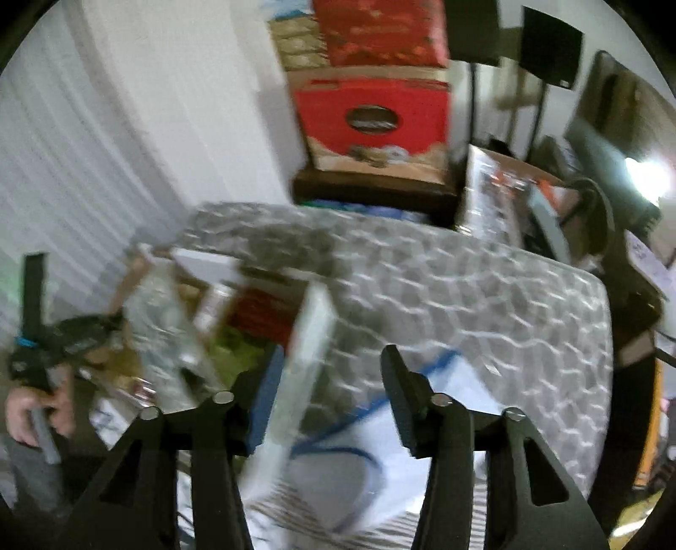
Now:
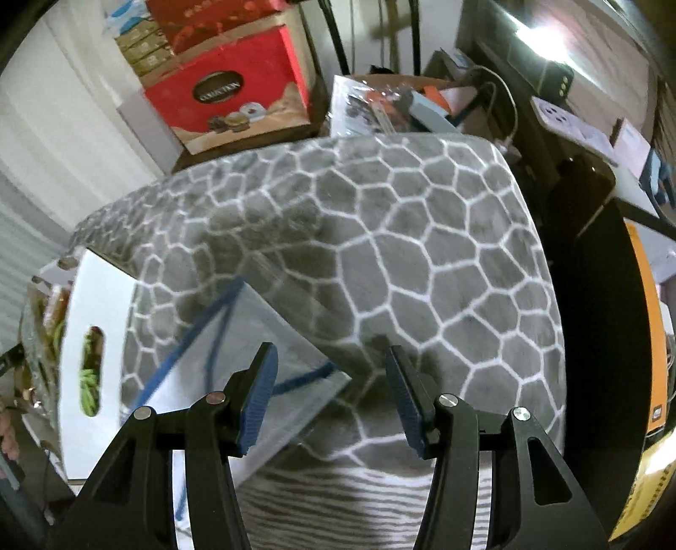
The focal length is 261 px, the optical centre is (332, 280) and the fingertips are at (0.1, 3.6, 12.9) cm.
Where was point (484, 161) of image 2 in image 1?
[596, 298]
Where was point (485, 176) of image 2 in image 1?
[595, 312]
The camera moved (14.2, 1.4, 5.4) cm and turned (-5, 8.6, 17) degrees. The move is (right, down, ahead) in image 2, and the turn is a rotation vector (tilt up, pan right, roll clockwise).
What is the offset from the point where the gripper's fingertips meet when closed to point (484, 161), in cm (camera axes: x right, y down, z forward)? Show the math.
Match in image 1: (596, 298)
Lens distortion: too large to triangulate
Estimated depth ≈ 16.7 cm
Right of the camera ≈ 12.3 cm
Down from the camera ≈ -9.5 cm
Offset = (right, down, depth) - fingertips = (12.3, -9.5, 16.7) - (0.1, 3.6, 12.9) = (12.2, -13.1, 3.8) cm
Between the fingers? no
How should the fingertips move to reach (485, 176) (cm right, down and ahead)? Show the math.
Match in image 1: (595, 312)
Lens distortion: too large to triangulate
Estimated depth ≈ 16.1 cm
Right of the camera ≈ 11.6 cm
Down from the camera ≈ -7.9 cm
Offset = (right, down, depth) - fingertips = (11.6, -7.9, 16.1) - (0.1, 3.6, 12.9) = (11.5, -11.5, 3.2) cm
Between the fingers? no
